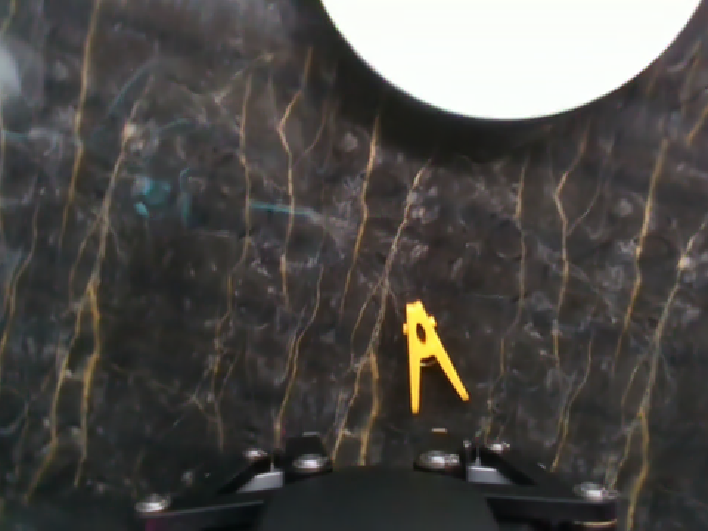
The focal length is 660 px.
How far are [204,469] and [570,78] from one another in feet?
0.913

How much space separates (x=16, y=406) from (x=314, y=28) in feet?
0.828

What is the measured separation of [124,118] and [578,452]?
298mm

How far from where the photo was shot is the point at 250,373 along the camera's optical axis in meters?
0.359

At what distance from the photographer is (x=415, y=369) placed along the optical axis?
0.345 metres

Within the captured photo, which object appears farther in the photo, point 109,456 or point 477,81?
point 109,456

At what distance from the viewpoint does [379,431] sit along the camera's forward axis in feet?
1.179

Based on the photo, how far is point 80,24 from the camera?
346mm

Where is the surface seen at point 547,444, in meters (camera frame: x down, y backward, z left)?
(0.097, -0.357, -0.105)

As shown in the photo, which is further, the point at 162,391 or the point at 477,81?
the point at 162,391

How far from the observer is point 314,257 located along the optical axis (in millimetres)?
354

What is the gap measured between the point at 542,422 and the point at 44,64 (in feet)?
1.047

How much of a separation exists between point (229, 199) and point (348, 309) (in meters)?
0.085

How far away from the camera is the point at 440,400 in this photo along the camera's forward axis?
0.357 m

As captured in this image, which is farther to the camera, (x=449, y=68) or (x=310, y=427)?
(x=310, y=427)

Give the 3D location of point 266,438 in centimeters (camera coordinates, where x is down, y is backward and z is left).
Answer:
(9.3, -36.0, 4.7)

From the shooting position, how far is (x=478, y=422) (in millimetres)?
358

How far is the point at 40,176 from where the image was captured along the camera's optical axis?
353mm

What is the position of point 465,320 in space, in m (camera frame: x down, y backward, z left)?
(0.030, -0.354, -0.060)

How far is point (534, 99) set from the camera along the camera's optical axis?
0.323 metres

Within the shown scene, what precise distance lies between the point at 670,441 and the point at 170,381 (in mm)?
270
